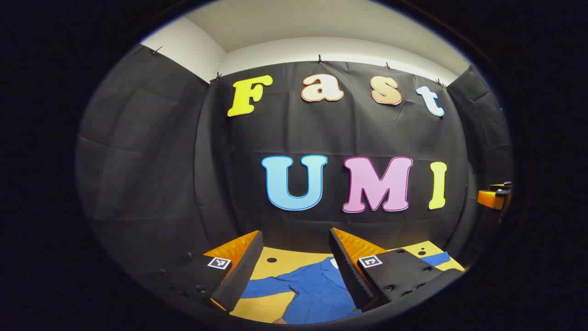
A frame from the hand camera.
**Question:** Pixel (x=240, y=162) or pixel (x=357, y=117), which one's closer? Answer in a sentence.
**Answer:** Comparing pixel (x=357, y=117) and pixel (x=240, y=162), the smaller distance from the camera belongs to pixel (x=357, y=117).

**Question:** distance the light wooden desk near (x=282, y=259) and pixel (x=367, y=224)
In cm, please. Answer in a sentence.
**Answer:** A straight line from the light wooden desk near (x=282, y=259) to pixel (x=367, y=224) would be 51.1 cm long.

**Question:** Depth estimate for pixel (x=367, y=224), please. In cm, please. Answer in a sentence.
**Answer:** From the viewpoint of this photo, pixel (x=367, y=224) is 64.5 cm away.

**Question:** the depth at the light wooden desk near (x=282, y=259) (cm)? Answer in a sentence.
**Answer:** The light wooden desk near (x=282, y=259) appears at a camera distance of 67.3 cm.

